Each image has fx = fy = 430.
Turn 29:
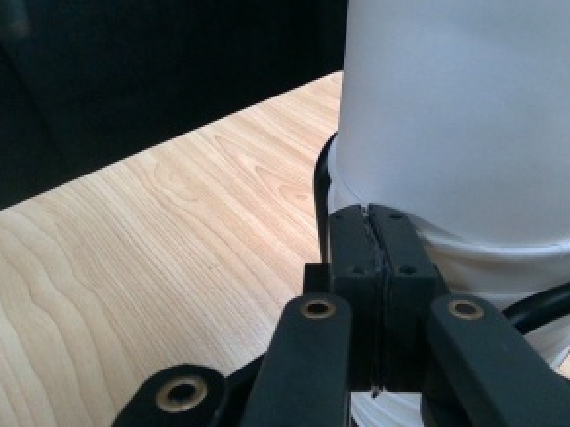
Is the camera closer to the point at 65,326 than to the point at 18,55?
yes
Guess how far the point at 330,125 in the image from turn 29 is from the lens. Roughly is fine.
approximately 16 inches
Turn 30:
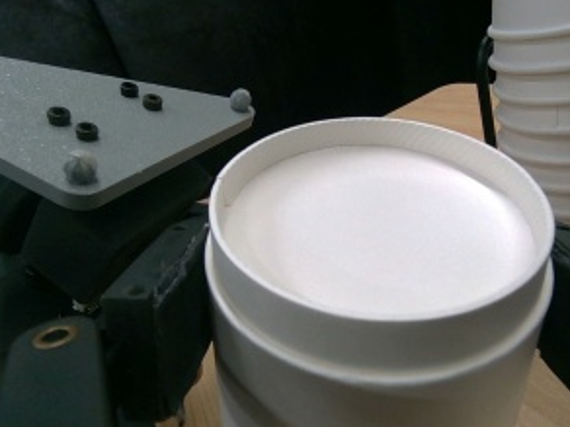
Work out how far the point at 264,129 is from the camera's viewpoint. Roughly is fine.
approximately 49 inches
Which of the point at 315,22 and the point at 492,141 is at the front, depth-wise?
the point at 492,141
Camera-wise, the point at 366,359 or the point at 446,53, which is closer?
the point at 366,359
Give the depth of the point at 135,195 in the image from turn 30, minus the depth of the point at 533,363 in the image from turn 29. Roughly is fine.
2 inches
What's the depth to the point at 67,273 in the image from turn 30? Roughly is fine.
approximately 4 inches
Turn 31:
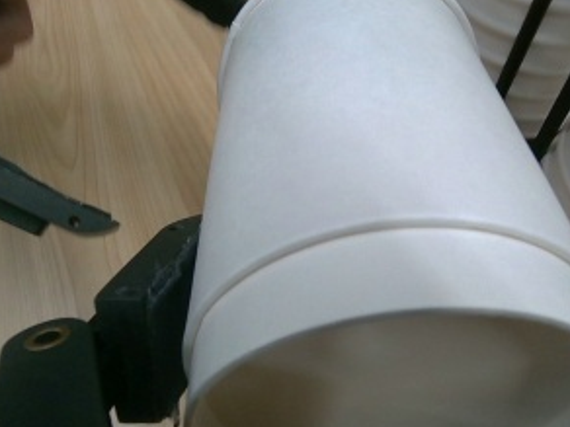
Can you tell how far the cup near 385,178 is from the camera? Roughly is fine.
approximately 2 inches
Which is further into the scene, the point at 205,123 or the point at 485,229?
the point at 205,123
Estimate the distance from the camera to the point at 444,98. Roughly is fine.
approximately 3 inches
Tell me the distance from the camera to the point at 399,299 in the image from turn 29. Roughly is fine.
approximately 3 inches
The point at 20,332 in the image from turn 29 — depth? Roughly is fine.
approximately 11 inches
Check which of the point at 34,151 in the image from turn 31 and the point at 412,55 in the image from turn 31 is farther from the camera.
the point at 34,151 in the image from turn 31
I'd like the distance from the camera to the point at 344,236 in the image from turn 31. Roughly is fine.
approximately 2 inches
